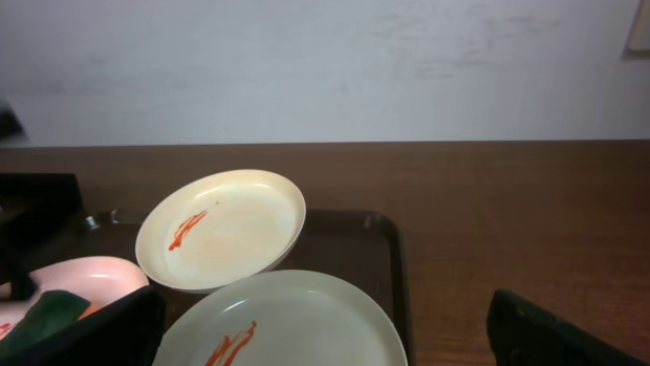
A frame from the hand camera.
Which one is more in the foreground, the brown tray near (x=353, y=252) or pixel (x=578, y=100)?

The brown tray near (x=353, y=252).

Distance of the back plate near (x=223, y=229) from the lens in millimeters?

397 millimetres, roughly.

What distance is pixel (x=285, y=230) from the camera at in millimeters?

It's about 376 millimetres away.

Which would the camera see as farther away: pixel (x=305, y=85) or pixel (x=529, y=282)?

I'd go with pixel (x=305, y=85).

